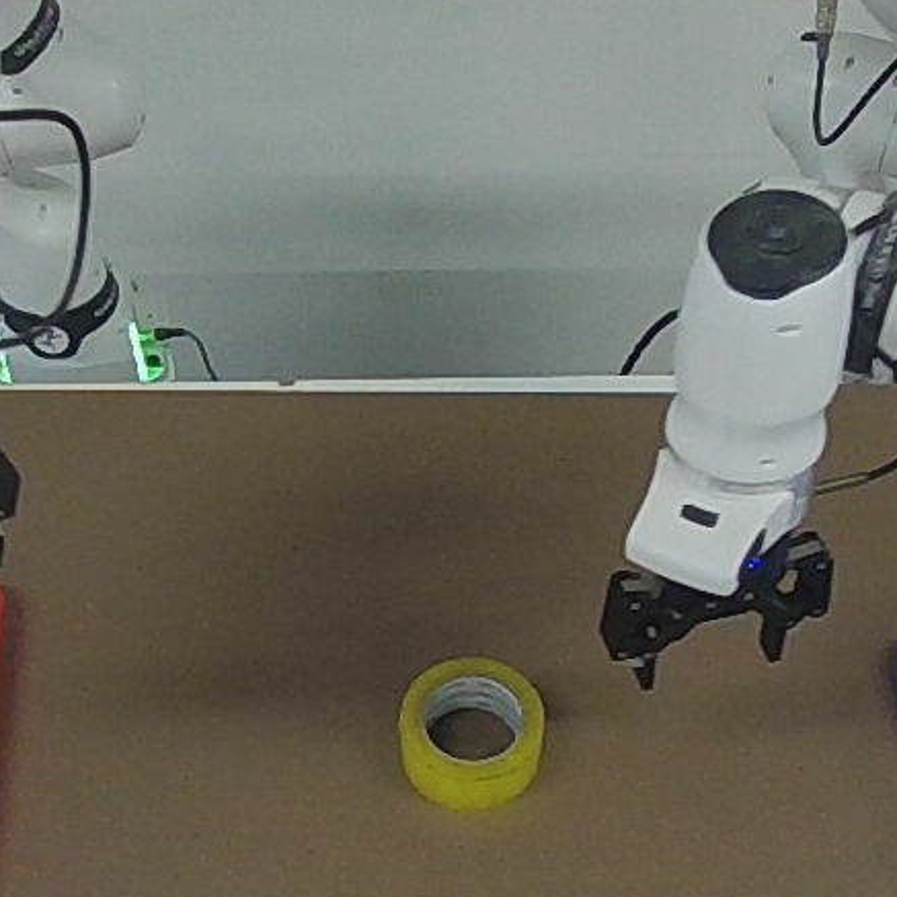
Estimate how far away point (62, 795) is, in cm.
97.6
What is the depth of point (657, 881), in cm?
94.4
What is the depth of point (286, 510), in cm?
115.1
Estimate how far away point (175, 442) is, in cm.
120.3
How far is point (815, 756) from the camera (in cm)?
101.2
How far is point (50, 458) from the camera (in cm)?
118.3
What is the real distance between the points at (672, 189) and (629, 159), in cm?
9.0
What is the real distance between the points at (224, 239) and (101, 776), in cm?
110.1
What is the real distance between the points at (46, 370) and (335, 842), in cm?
65.5
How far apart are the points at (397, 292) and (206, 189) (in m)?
0.33
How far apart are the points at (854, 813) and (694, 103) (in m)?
1.11
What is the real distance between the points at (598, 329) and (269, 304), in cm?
51.8
